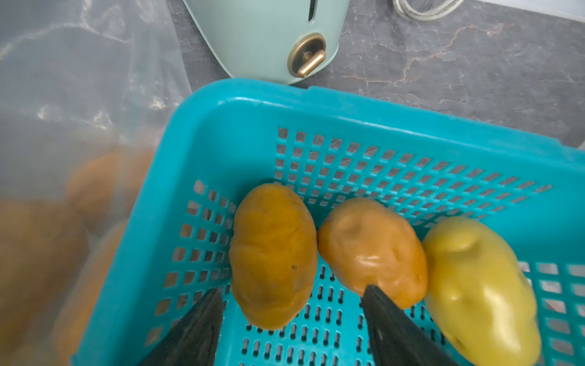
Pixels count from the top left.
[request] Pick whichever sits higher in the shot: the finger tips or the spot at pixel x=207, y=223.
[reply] In the shot, the spot at pixel x=207, y=223 appears higher than the finger tips.
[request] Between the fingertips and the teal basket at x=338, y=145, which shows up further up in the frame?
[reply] The teal basket at x=338, y=145 is further up in the frame.
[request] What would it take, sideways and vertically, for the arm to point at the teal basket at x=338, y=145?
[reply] Jog 2.9 centimetres to the right and 5.1 centimetres up.
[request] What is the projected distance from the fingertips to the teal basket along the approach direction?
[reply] 6.1 centimetres or so.
